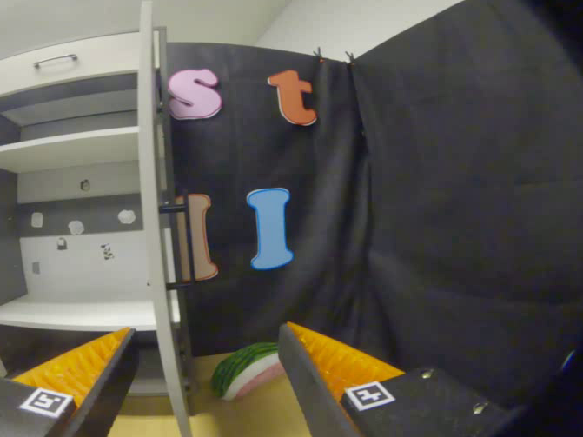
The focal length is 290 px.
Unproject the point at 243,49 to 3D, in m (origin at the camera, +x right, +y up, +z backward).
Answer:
(-0.140, 0.812, -0.974)

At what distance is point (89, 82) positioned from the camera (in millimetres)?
436

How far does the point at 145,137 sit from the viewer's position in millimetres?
251

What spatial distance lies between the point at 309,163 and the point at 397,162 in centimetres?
35.6

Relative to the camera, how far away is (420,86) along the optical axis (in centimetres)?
89.8

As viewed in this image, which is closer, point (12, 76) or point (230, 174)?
point (12, 76)

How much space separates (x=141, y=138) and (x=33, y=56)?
0.571 meters

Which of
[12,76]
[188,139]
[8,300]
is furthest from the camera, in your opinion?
[188,139]

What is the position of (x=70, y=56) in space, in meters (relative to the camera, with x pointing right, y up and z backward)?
(-0.464, 0.441, -0.385)

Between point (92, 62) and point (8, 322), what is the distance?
28.47 inches

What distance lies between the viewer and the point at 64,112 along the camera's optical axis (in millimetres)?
543

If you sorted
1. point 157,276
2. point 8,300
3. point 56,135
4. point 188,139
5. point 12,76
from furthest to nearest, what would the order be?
point 188,139
point 56,135
point 8,300
point 12,76
point 157,276

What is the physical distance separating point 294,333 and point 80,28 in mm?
2903

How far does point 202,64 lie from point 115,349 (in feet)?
3.609

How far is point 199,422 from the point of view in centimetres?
51.2

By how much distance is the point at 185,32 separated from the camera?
2.069 m

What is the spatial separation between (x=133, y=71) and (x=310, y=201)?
0.775 meters

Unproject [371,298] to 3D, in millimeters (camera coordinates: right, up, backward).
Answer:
(366, -380, -1142)

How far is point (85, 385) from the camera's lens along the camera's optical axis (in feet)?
0.216

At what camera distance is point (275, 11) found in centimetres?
204.5

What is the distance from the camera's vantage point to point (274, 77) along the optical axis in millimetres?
1000

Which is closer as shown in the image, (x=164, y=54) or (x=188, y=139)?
(x=164, y=54)
